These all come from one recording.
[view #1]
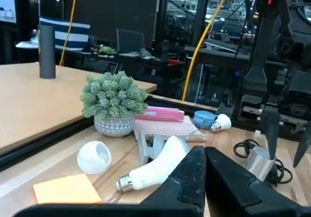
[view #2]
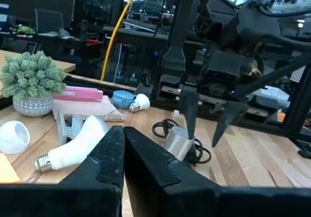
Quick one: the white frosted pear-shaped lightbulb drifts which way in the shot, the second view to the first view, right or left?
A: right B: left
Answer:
A: right
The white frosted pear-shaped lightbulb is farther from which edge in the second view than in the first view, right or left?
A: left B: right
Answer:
B: right
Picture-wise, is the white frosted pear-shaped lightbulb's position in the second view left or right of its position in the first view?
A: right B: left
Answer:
B: left
